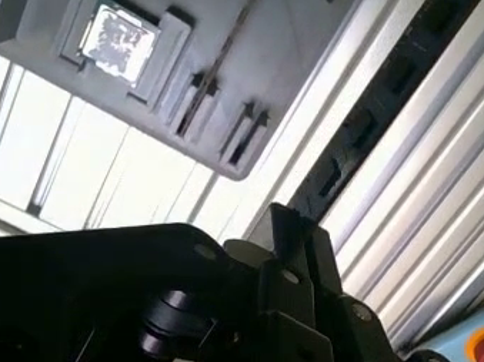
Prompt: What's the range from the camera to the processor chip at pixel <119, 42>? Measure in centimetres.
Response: 31.7 cm

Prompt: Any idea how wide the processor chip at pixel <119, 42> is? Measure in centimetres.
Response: 3.6 cm

